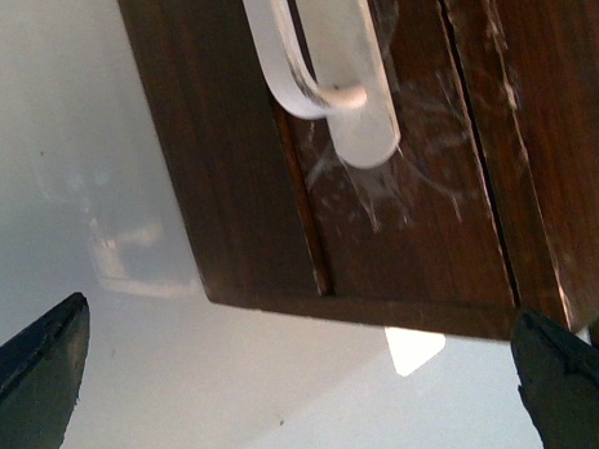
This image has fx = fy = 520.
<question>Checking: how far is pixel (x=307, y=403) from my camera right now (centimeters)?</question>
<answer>Approximately 37.3 cm.</answer>
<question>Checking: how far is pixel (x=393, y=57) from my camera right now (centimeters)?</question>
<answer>Approximately 16.5 cm.</answer>
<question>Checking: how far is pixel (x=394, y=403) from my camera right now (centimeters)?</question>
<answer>Approximately 43.4 cm.</answer>
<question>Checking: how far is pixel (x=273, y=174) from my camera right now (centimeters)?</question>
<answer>Approximately 22.1 cm.</answer>
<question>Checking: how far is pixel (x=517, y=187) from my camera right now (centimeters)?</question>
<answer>Approximately 15.0 cm.</answer>
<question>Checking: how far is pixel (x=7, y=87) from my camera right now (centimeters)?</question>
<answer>Approximately 25.3 cm.</answer>
